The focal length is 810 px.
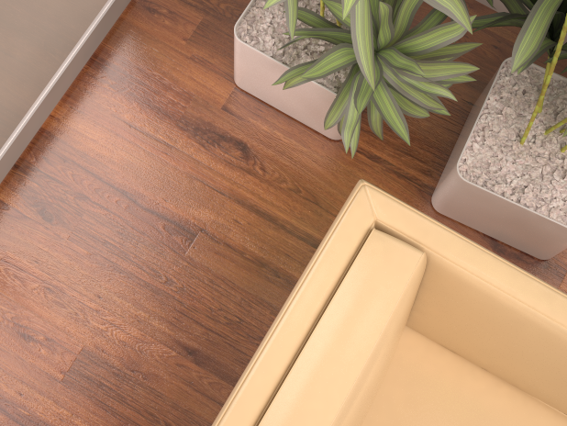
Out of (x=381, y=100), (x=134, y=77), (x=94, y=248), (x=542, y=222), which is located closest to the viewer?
(x=381, y=100)

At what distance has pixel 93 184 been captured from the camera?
2557 millimetres

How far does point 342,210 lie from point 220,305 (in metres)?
0.84

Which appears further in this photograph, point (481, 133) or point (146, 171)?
point (146, 171)

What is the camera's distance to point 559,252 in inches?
98.2

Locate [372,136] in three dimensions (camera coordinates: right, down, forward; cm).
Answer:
(29, -25, 266)

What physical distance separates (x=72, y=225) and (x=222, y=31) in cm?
82

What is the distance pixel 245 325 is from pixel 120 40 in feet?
3.41

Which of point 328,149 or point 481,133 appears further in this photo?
point 328,149

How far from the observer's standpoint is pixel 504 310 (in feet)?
5.75

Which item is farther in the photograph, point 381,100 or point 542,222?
point 542,222

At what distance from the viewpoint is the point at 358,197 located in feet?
5.75

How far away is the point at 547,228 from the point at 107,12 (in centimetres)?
150

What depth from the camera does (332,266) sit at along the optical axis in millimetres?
1701

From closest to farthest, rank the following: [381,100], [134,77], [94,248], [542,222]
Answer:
1. [381,100]
2. [542,222]
3. [94,248]
4. [134,77]

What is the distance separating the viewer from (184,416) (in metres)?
2.36

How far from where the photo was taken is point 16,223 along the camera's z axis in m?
2.51

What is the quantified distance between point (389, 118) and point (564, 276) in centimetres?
86

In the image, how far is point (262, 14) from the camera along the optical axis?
2.44 meters

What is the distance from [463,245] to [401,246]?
0.14 m

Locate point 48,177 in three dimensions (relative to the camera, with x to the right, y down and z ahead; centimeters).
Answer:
(-75, -11, 255)

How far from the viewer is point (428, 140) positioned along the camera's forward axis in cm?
267

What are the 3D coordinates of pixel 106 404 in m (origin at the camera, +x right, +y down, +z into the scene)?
(-0.53, 0.57, 2.36)
